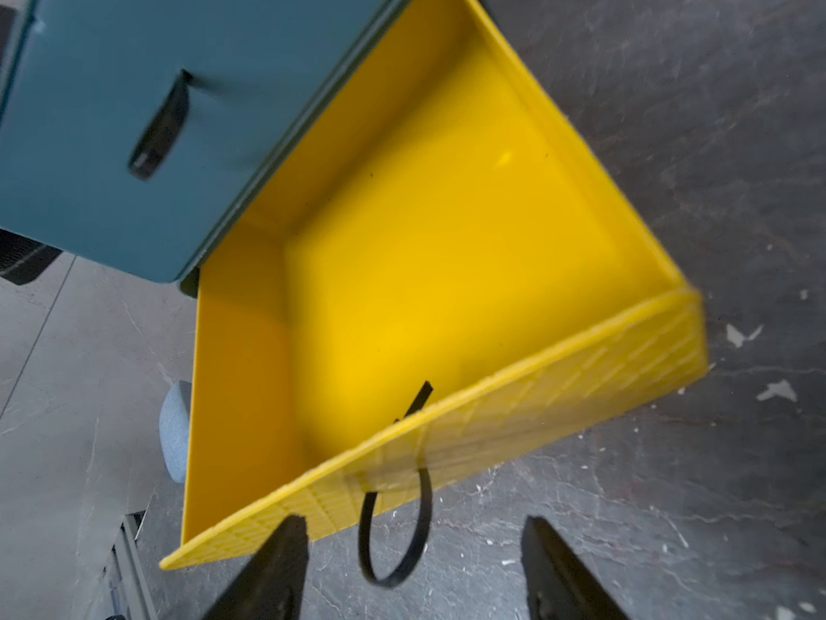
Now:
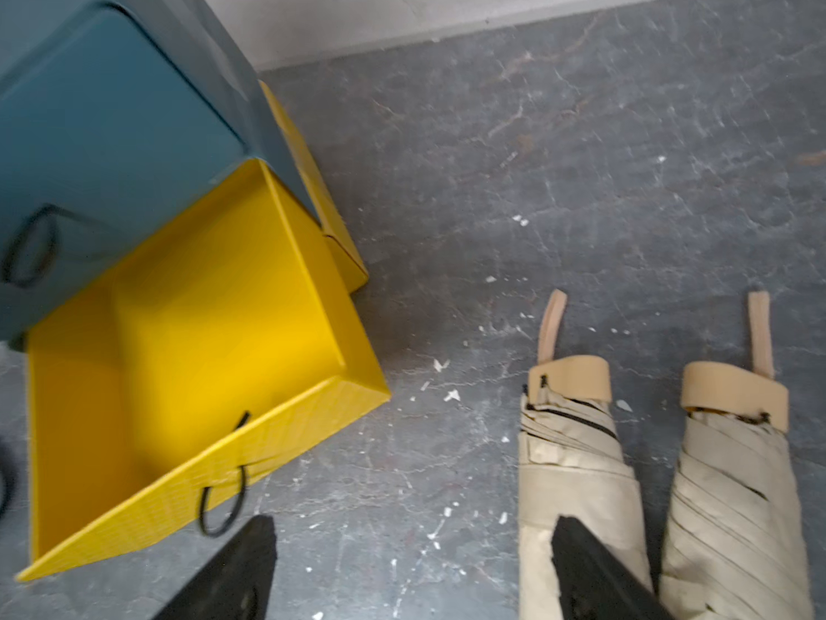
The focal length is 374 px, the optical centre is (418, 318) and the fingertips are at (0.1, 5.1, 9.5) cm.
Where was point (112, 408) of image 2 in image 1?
[275, 369]
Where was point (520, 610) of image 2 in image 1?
out of view
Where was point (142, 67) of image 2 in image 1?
out of view
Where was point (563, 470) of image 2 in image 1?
out of view
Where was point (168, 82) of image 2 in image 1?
out of view
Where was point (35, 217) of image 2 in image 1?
[172, 93]
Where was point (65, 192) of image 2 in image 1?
[199, 49]
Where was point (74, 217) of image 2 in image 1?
[209, 87]
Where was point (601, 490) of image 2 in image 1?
out of view
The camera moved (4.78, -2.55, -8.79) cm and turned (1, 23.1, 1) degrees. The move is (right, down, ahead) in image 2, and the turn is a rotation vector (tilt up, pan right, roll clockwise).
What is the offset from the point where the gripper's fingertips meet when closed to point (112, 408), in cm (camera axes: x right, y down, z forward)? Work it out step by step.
In image 1: (275, 369)
Lens distortion: small
With the camera's turn undone = (275, 369) rotated by (-1, -23.1, -1) degrees = (57, 397)
Disparity in x = 57 - 112 = -55 px
Pixels from centre = 57 - 418 = -361 px
Depth = (focal length · move right - pixels from centre · move ahead) / disparity = (374 · 4.78 - (-361) · (-8.79)) / (-55) = (1787.72 - 3173.19) / (-55) = -1385.47 / (-55) = 25.2 cm
Right of the camera ≈ -20.7 cm
Down from the camera ≈ 5.6 cm
Offset = (right, down, depth) - fingertips = (-20.7, 5.6, 25.2) - (0.1, 5.1, 9.5) = (-20.8, 0.5, 15.7) cm
Would closing now pinch that exact spot? no
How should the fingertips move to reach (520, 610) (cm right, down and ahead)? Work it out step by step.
In image 1: out of view, so can't triangulate
Depth ≈ 20.6 cm
Right of the camera ≈ 5.6 cm
Down from the camera ≈ 15.0 cm
Offset = (right, down, depth) - fingertips = (5.6, 15.0, 20.6) - (0.1, 5.1, 9.5) = (5.5, 9.9, 11.1) cm
Would closing now pinch that exact spot? no
